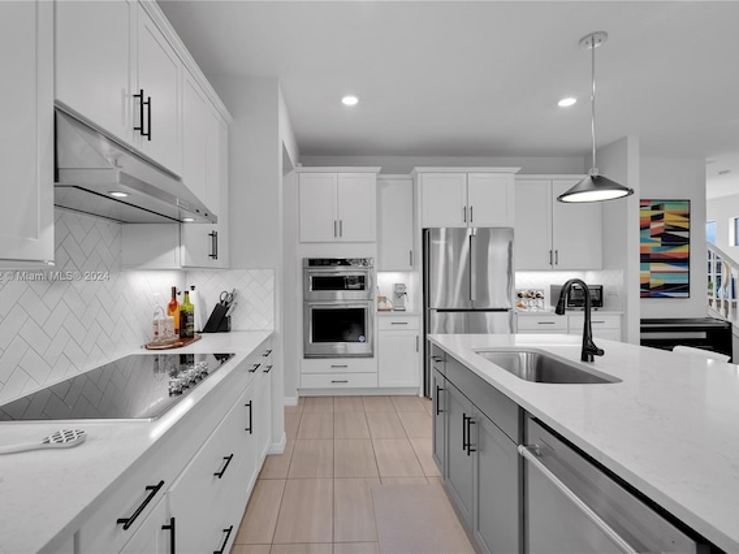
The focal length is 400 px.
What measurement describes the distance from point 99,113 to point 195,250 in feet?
3.63

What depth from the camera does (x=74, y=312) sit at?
1.70 m

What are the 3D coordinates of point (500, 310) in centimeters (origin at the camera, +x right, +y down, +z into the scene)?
(140, 36, 429)

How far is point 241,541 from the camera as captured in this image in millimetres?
1928

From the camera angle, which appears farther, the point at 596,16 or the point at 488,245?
the point at 488,245

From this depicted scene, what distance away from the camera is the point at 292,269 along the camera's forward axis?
13.6ft

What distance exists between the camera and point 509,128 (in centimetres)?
419

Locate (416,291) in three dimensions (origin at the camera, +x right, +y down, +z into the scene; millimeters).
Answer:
(520, 166, 4399)

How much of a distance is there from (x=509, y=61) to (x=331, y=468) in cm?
313

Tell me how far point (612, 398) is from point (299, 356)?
3.33 metres

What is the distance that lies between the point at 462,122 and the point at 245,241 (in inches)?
99.0

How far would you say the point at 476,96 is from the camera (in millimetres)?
3447

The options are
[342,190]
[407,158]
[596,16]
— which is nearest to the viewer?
[596,16]

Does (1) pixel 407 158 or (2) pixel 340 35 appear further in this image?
(1) pixel 407 158

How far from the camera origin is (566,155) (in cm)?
513

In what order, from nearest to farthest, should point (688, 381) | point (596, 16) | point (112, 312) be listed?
point (688, 381), point (112, 312), point (596, 16)

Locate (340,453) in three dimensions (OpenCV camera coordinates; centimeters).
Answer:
(-22, 131, 293)

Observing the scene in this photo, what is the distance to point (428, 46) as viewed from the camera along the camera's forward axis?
265cm

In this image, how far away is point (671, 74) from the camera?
10.2ft

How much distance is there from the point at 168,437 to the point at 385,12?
239 cm

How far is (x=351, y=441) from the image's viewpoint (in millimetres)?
3140

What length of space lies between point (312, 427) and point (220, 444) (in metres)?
1.93

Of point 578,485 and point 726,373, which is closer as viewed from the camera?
point 578,485
